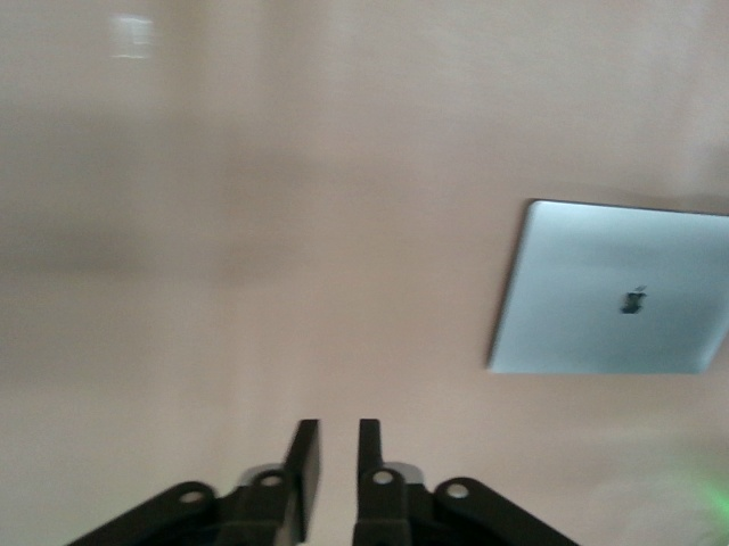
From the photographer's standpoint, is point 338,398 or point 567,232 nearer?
point 567,232

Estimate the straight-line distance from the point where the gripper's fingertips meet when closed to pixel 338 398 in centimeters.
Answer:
36.3

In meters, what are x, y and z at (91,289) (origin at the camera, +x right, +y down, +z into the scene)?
(-0.266, 0.011, 0.421)

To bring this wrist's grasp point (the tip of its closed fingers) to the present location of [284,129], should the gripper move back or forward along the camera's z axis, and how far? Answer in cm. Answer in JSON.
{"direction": "forward", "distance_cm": 22.1}

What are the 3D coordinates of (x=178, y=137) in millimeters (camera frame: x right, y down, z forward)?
(-163, -121, 376)

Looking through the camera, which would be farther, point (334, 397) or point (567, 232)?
point (334, 397)

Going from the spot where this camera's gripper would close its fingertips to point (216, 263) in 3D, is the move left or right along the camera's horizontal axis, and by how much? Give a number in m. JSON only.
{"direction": "left", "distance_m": 0.136}

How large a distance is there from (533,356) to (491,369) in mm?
53

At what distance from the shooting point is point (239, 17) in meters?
0.346

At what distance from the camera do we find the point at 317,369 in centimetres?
49.6

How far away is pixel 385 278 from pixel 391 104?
0.558 feet

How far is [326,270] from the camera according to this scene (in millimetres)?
448

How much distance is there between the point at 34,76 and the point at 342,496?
0.561 metres

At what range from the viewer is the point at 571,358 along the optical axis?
53.5 cm

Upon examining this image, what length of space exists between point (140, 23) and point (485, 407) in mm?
533

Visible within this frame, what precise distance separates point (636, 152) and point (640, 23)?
116 millimetres

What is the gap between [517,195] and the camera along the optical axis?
44.3cm

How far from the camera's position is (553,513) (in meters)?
0.667

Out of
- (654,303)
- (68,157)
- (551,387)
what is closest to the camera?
(68,157)

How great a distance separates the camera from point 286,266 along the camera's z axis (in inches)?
17.32

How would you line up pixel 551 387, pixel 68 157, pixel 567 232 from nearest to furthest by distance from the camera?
pixel 68 157 < pixel 567 232 < pixel 551 387

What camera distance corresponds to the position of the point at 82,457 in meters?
0.502

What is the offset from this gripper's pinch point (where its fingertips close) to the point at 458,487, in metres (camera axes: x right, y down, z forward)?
(0.033, -0.010, -0.055)

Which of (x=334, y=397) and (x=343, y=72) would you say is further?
(x=334, y=397)

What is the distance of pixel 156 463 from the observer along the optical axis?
1.708 feet

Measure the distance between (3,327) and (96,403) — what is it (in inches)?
4.61

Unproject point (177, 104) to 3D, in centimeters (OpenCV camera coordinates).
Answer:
(-15.9, -14.5, 36.5)
